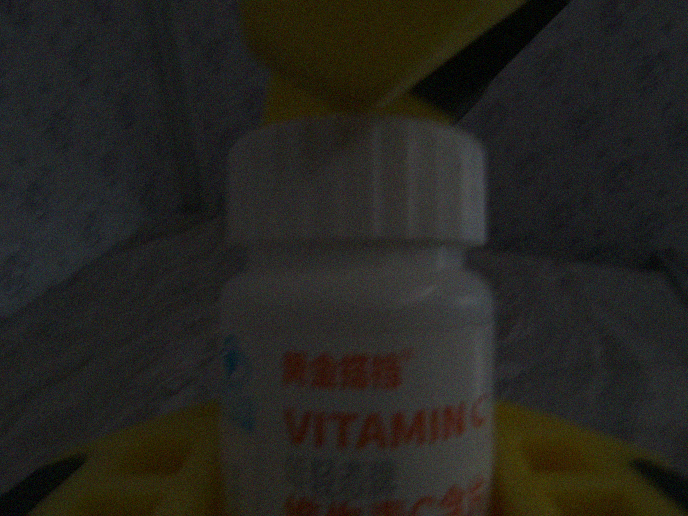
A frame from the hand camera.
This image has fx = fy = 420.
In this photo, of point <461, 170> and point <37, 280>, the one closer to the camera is point <461, 170>.
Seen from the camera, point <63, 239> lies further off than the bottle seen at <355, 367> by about 46.7 cm.
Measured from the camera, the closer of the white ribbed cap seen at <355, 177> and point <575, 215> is the white ribbed cap seen at <355, 177>.
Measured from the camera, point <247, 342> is 5.4 cm away.
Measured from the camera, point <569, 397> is 36.3 cm away.
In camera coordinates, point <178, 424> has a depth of 7.5 cm.
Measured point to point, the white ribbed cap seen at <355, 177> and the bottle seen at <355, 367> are 2.2 cm apart.
